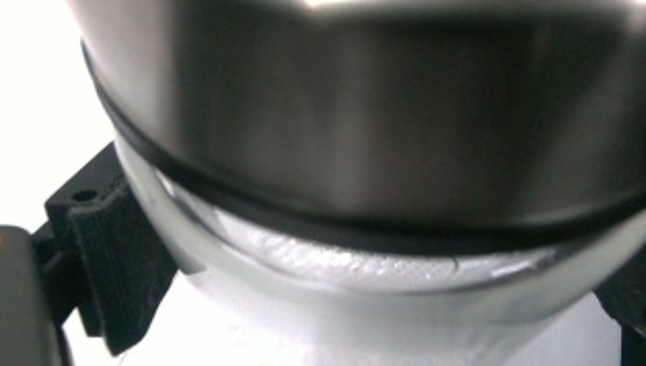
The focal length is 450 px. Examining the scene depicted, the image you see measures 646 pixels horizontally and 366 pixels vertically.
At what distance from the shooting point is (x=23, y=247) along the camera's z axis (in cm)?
7.1

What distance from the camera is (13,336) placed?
0.056 metres

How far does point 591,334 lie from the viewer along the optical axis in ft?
0.652

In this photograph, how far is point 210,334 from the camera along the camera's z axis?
7.83 inches

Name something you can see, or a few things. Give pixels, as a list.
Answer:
- jar (367, 297)

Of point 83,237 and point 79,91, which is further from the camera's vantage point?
point 79,91

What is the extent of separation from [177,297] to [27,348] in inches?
6.34

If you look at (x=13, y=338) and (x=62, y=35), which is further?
(x=62, y=35)

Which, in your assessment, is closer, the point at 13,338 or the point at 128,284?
the point at 13,338

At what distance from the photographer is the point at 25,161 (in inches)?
10.02

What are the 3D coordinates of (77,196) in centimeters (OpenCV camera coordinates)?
(-4.2, 0.2, 7.8)

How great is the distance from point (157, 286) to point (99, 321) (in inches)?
0.47

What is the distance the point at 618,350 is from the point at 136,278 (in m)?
0.209

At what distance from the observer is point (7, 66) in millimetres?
300

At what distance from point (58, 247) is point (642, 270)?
102mm

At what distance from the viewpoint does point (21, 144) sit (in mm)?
261

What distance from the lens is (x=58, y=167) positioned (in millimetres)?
252

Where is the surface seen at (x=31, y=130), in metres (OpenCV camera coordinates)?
(-0.171, -0.031, 0.268)
